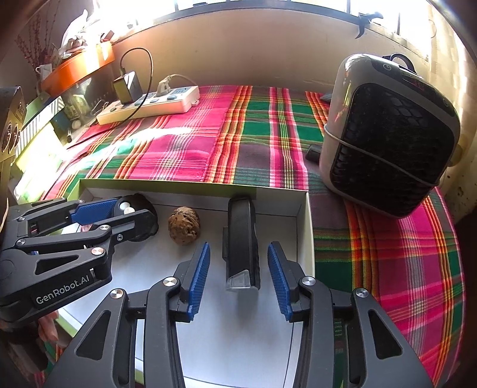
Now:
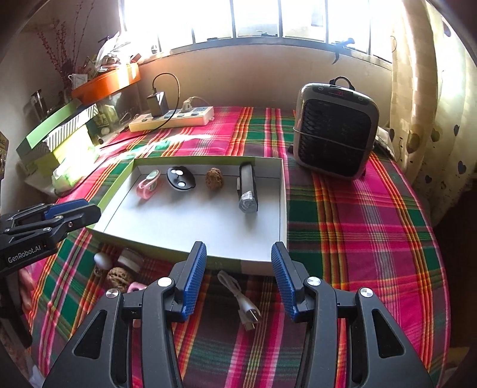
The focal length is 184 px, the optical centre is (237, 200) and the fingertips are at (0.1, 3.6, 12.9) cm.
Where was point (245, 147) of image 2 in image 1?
[240, 150]
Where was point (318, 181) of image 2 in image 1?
[355, 221]
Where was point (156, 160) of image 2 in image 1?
[107, 183]
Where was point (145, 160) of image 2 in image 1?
[94, 181]
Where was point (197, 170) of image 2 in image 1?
[162, 199]
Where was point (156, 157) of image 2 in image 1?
[107, 177]
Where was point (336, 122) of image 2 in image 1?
[401, 131]
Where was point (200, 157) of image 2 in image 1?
[165, 182]
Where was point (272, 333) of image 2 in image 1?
out of view
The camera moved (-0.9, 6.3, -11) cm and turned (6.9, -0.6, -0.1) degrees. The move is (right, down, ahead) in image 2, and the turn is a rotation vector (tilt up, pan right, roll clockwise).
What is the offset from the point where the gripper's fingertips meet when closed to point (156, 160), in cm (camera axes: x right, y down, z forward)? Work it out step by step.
In image 1: (107, 183)
Lens distortion: too large to triangulate
Estimated depth ~ 26.3 cm
Right of the camera ~ -12.6 cm
Down from the camera ~ -6.2 cm
Offset = (right, down, depth) - fingertips = (-12.6, -6.2, 26.3) - (0.1, 3.6, 12.9) = (-12.7, -9.8, 13.4) cm
If I closed now, would that point be between the fingertips? no
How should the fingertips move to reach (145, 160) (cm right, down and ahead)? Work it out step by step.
In image 1: (94, 181)
Lens distortion: too large to triangulate
Estimated depth ~ 26.6 cm
Right of the camera ~ -14.9 cm
Down from the camera ~ -6.5 cm
Offset = (right, down, depth) - fingertips = (-14.9, -6.5, 26.6) - (0.1, 3.6, 12.9) = (-15.0, -10.1, 13.7) cm
If I closed now, would that point be between the fingertips? no
